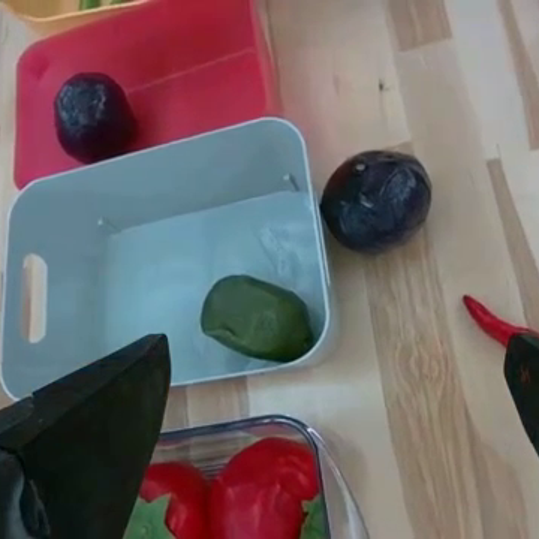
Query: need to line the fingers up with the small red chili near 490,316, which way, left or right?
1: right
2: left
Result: 1
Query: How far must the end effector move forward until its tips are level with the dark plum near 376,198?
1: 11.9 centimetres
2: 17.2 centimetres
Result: 2
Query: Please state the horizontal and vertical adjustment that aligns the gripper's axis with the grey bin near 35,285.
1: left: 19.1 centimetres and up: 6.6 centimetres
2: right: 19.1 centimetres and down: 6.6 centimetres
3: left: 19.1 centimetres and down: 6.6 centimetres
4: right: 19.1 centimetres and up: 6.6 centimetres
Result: 3
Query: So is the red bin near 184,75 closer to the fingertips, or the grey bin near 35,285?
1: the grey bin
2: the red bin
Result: 1
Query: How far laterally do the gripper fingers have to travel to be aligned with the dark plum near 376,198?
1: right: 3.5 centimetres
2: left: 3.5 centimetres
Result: 1
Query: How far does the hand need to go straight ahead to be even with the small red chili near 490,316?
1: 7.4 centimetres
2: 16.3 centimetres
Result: 2
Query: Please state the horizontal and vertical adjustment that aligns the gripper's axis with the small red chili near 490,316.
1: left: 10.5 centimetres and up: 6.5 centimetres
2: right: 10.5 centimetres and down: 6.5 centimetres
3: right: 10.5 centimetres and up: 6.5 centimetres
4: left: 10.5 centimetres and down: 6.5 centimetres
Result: 2
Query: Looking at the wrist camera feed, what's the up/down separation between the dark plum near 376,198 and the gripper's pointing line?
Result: up: 0.3 centimetres
